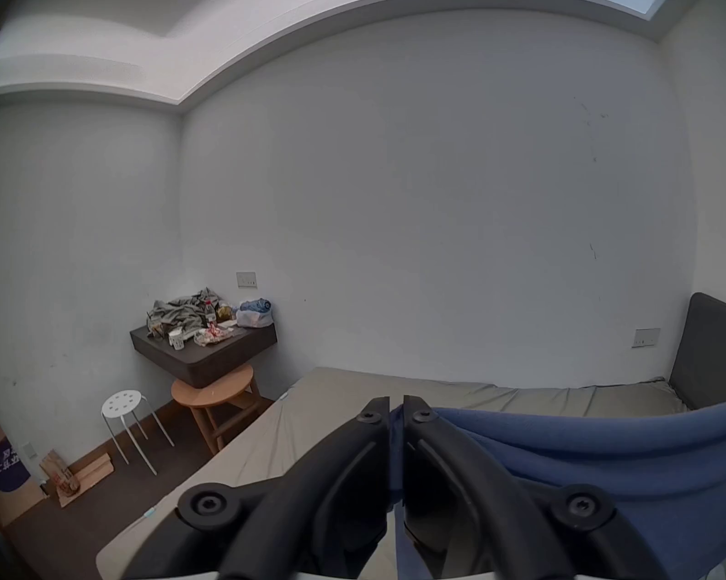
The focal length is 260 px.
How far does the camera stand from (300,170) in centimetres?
122.6

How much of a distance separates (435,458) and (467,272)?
1058 millimetres

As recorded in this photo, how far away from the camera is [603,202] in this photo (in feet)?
2.355

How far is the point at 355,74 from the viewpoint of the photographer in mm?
998

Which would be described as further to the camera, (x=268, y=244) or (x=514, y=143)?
(x=268, y=244)

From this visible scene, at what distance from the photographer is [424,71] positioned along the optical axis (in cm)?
87.6

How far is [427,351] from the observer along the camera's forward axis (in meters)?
1.189

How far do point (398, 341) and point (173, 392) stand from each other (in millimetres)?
1147

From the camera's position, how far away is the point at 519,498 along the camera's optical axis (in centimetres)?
4.1

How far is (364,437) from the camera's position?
80 mm

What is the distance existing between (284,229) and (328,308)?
48.5cm

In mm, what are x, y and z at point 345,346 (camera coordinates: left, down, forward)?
(96, 302, 1364)

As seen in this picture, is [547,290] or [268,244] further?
[268,244]

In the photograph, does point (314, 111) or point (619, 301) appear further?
point (314, 111)

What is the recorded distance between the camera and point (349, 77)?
101.4cm

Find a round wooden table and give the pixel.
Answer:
(212, 390)

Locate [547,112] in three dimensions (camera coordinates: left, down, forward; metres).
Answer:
(-0.744, -0.749, 0.723)

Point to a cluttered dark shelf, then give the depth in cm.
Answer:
(204, 347), 115.5 cm

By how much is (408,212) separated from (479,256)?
1.175 ft

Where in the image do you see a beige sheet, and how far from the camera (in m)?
(522, 396), 0.964 m

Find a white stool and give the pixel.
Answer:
[123,407]
